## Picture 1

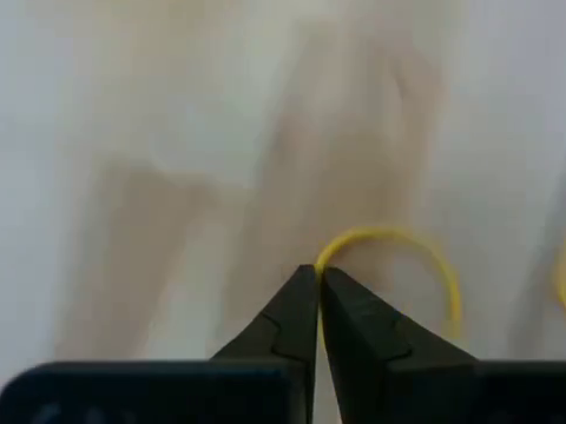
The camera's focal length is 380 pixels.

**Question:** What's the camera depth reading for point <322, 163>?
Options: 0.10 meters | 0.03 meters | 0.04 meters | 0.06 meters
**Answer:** 0.10 meters

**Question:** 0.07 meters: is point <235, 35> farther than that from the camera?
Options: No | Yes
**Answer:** Yes

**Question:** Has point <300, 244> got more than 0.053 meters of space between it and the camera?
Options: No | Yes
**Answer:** Yes

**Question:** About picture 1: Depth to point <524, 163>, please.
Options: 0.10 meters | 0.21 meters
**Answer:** 0.10 meters

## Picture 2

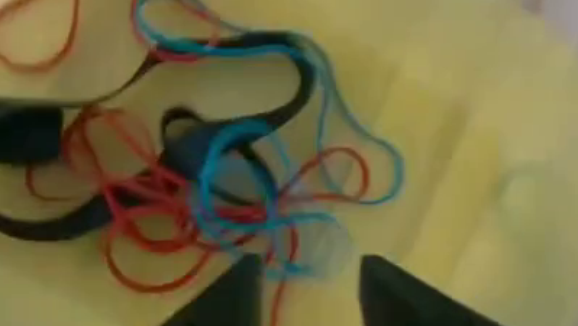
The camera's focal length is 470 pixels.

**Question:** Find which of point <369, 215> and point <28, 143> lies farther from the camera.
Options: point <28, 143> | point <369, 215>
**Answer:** point <369, 215>

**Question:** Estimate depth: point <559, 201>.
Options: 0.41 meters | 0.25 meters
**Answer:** 0.25 meters

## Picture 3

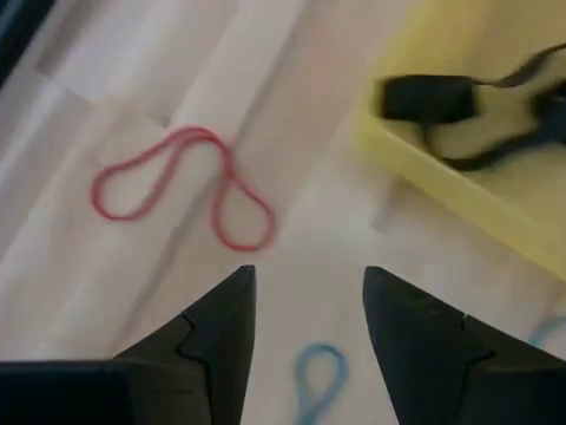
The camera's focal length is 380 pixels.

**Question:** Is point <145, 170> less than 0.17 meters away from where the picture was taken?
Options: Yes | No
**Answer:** No

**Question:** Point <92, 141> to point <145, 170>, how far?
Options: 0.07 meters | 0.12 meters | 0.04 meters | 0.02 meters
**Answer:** 0.04 meters

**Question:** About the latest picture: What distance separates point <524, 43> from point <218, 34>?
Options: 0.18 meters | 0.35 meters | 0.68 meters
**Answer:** 0.18 meters

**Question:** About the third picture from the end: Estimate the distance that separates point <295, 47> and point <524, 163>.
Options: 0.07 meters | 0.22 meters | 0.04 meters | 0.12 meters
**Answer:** 0.07 meters

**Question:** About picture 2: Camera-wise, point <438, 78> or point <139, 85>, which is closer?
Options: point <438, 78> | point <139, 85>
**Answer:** point <139, 85>

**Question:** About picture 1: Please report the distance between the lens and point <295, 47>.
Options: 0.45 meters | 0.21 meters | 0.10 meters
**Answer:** 0.10 meters

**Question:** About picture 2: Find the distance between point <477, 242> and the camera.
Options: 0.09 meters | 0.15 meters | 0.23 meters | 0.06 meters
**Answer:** 0.23 meters

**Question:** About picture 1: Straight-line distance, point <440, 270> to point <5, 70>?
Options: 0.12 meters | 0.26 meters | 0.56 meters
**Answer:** 0.12 meters

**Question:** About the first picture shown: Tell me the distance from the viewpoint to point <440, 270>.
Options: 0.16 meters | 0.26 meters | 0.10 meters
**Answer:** 0.10 meters

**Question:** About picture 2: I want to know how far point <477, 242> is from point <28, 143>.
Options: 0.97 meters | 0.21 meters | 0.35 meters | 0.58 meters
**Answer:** 0.21 meters

